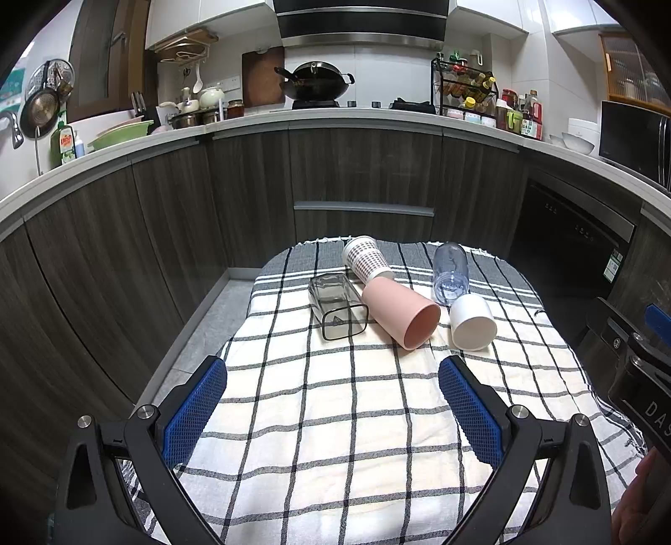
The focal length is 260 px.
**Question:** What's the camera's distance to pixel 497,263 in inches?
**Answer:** ~20.9 inches

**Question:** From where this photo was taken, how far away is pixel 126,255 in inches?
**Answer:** ~23.1 inches

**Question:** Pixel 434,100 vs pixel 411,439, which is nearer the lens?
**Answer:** pixel 411,439

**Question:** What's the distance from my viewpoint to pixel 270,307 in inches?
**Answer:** ~16.6 inches

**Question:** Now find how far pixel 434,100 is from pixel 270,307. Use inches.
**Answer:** ~57.1 inches

